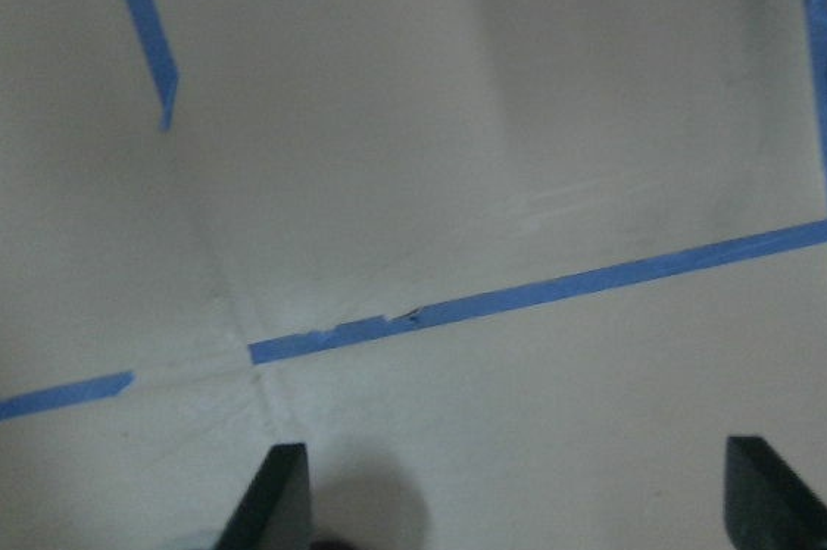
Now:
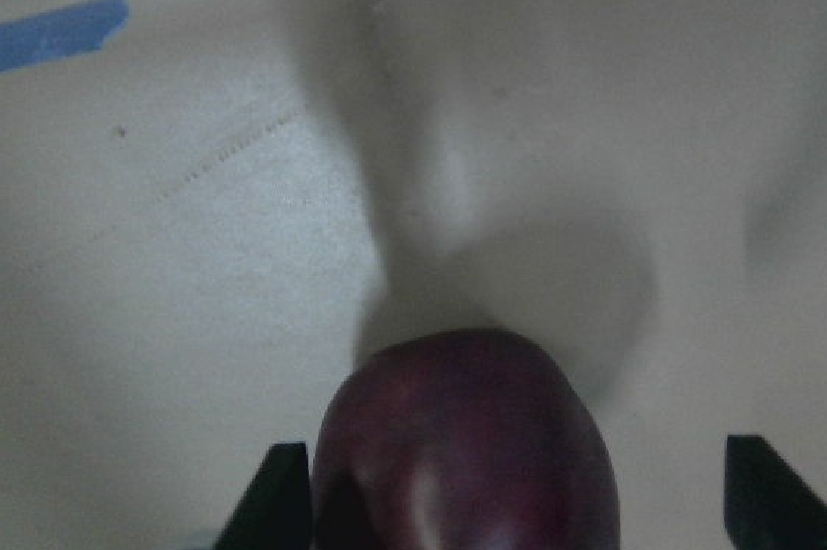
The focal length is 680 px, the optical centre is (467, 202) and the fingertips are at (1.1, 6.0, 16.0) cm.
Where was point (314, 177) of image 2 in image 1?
[228, 455]
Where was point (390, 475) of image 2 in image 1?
out of view
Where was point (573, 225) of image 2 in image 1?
[374, 478]
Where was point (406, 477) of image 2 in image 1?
out of view
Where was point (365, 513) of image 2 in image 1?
out of view
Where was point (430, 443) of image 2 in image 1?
out of view
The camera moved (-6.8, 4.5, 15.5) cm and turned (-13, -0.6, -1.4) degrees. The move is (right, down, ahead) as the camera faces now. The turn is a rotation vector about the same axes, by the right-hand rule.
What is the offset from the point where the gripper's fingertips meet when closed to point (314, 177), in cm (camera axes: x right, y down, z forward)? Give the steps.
In image 1: (228, 455)
Lens distortion: small
Without the rotation = (228, 455) rotated by (13, 0.6, 1.4) degrees = (245, 284)
Shift in y = 284 - 177 = 107 px
Pixels from centre = 284 - 202 = 82 px
Depth = (focal length * move down - pixels from centre * move ahead) / shift = (680 * 4.5 - 82 * 15.5) / 107 = (3060 - 1271) / 107 = 1789 / 107 = 16.7 cm
Right of the camera = (x - centre x) * depth / focal length = (314 - 467) * 16.7 / 680 = -3.8 cm
Down from the camera = (y - centre y) * depth / focal length = (177 - 202) * 16.7 / 680 = -0.6 cm
From the fingertips = (right, down, depth) - fingertips = (-3.8, -0.6, 16.7) - (1.1, 6.0, 16.0) = (-4.9, -6.6, 0.7) cm
If I closed now, would that point be between the fingertips? no
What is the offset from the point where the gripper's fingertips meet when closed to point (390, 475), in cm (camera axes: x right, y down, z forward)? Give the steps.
In image 1: out of view, so can't triangulate
Depth: about 14.3 cm
Right of the camera = (x - centre x) * depth / focal length = (390 - 467) * 14.3 / 680 = -1.6 cm
Down from the camera = (y - centre y) * depth / focal length = (475 - 202) * 14.3 / 680 = 5.7 cm
From the fingertips = (right, down, depth) - fingertips = (-1.6, 5.7, 14.3) - (1.1, 6.0, 16.0) = (-2.7, -0.3, -1.7) cm
If I closed now, would that point be between the fingertips? maybe
